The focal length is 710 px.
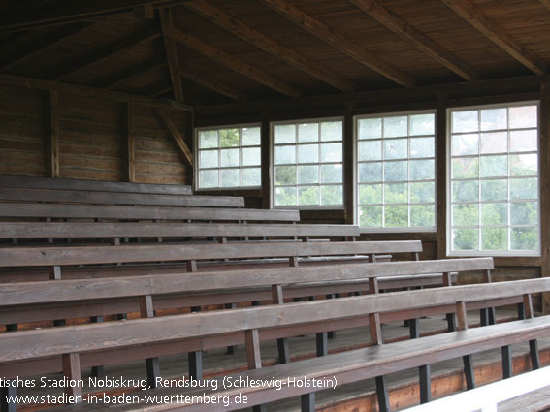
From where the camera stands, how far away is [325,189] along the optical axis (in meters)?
8.98

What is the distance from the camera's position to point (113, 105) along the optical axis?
29.1ft

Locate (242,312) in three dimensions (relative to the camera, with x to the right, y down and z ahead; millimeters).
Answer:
(-121, 402, 2675)

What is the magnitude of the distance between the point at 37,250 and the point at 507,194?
609cm

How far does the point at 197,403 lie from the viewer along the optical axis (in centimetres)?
217

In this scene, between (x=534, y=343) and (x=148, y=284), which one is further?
(x=534, y=343)

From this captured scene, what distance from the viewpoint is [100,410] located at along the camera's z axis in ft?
6.79

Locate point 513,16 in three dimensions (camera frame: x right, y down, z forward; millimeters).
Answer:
(2226, -1765, 6631)

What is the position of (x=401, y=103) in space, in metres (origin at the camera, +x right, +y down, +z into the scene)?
(1.51, -1.23, 8.51)

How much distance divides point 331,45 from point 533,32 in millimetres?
1991

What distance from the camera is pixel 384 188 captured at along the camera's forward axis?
8.61 metres

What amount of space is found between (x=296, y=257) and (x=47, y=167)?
463 cm

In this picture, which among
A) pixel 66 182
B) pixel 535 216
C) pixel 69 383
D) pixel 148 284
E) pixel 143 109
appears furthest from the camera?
pixel 143 109

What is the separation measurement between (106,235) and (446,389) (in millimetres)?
2025

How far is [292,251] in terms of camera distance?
4.32 meters

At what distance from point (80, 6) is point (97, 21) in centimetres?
129

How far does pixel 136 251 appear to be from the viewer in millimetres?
3418

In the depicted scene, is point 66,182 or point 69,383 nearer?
point 69,383

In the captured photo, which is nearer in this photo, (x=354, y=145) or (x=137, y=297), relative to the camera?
(x=137, y=297)

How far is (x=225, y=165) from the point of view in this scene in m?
9.61

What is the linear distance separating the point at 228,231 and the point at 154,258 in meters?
1.15

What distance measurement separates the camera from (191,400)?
7.10 feet

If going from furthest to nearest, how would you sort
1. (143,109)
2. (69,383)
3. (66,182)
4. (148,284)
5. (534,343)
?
(143,109) → (66,182) → (534,343) → (148,284) → (69,383)
